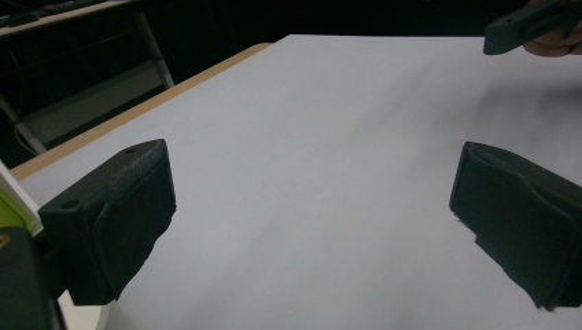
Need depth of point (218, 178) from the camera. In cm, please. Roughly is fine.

29 cm

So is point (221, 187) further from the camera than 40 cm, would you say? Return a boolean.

false

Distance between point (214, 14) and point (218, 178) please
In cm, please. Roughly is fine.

253 cm

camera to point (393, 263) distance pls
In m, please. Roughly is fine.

0.19 m

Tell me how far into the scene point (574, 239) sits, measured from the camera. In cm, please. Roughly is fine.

6 cm

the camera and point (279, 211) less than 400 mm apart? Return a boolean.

true

